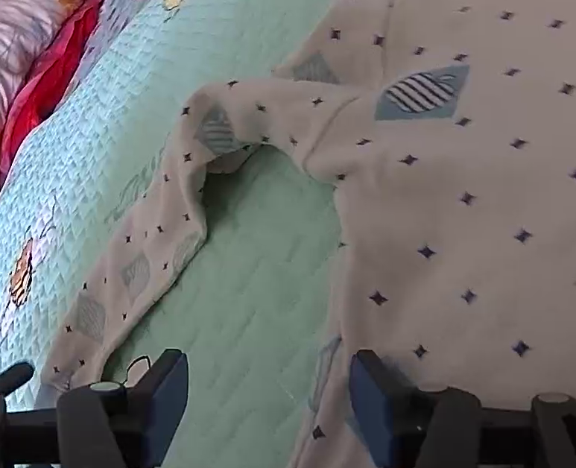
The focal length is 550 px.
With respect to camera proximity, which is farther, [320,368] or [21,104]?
[21,104]

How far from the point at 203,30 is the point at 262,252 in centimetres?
28.3

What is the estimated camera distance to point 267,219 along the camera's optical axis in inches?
9.13

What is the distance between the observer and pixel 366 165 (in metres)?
0.179

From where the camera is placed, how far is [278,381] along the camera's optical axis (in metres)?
0.186

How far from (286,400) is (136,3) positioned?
80.9cm

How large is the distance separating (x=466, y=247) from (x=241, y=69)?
22.9cm

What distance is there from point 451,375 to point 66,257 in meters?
0.420

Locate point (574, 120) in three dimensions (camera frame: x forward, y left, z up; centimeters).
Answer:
(13.1, -7.6, 3.0)

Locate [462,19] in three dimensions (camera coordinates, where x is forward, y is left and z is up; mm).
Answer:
(186, -64, 79)

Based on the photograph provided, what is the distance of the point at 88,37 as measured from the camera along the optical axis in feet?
3.696

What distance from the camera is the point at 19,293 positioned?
1.818 feet

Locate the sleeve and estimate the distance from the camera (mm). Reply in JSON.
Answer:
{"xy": [168, 208], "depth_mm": 282}

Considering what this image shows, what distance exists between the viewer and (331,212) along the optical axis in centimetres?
19.9

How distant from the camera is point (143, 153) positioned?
416mm

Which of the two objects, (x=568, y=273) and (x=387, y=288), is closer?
(x=568, y=273)

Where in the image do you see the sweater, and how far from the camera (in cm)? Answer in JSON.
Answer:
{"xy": [533, 118], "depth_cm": 14.3}

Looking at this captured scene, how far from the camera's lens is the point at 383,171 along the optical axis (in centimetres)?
17.3

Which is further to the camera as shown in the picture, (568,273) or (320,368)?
(320,368)
